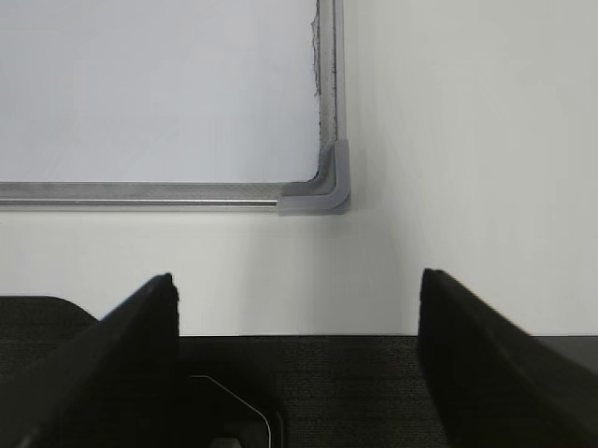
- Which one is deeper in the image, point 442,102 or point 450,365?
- Point 442,102.
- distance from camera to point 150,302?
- About 99 millimeters.
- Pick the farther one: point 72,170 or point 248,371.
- Point 248,371.
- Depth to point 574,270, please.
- About 292 millimeters.
